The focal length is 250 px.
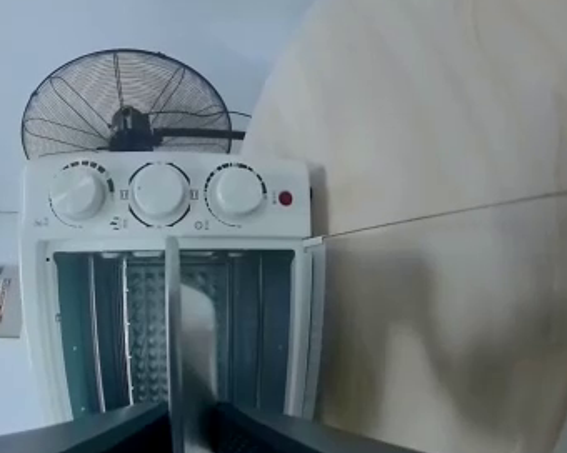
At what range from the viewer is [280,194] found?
221 mm

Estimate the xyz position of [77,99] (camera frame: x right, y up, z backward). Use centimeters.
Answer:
(-65.0, 48.6, -66.5)

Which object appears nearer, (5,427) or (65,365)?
(65,365)

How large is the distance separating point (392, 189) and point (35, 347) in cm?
28.9

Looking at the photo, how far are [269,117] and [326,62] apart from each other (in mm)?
145

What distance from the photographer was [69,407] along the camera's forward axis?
0.410 ft

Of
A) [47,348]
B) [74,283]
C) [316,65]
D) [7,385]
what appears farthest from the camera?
[7,385]

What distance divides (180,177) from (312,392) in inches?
8.36

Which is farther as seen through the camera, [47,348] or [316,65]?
[316,65]

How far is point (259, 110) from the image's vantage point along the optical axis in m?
0.416

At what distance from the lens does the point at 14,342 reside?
0.636 metres

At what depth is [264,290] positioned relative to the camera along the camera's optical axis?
0.897 ft

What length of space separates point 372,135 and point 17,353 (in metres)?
1.421

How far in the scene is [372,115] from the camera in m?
0.197

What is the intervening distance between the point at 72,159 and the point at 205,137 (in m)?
0.906

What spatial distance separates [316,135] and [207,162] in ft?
0.399

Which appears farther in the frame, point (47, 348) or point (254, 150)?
point (254, 150)

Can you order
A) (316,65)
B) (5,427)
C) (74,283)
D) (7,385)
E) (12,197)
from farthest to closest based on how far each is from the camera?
1. (12,197)
2. (7,385)
3. (5,427)
4. (316,65)
5. (74,283)

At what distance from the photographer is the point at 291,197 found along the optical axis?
225mm

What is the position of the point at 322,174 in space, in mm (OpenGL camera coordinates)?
(38, 50, -257)

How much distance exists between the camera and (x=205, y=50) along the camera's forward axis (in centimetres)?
94.4

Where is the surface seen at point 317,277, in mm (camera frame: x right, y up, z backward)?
(28, -39, -205)

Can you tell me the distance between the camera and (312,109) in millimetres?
273
